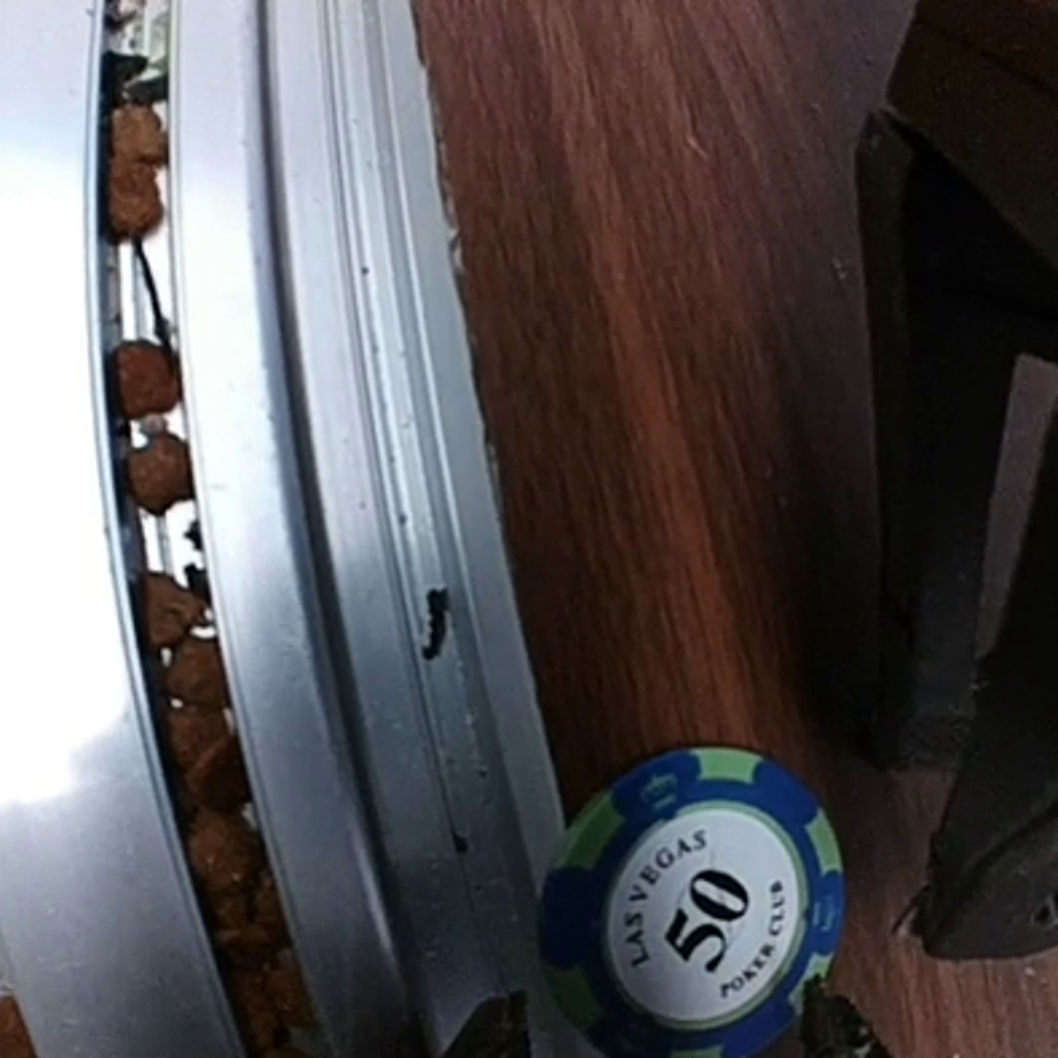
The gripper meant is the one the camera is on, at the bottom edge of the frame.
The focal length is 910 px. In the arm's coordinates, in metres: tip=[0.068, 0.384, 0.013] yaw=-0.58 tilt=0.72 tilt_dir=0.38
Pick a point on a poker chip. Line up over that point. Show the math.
Poker chip: at (695, 893)
Going straight down, the gripper lands at: (658, 1035)
Gap right in the image ≈ 0.006 m
Gap up in the image ≈ 0.017 m
Image right, in the arm's axes = (cos(yaw), sin(yaw)) = (cos(-0.58), sin(-0.58)) = (0.836, -0.548)
Image up, in the arm's axes = (-sin(yaw), cos(yaw)) = (0.548, 0.836)
Move = gap right × image right + gap up × image up = 0.006 × (0.836, -0.548) + 0.017 × (0.548, 0.836) = (0.014, 0.011) m
Target = tip + move = (0.068, 0.384) + (0.014, 0.011) = (0.082, 0.395) m
Distance to move = √(0.014² + 0.011²) = 0.018 m
Already lined up (within 0.02 m)? 0.018 < 0.02, so yes
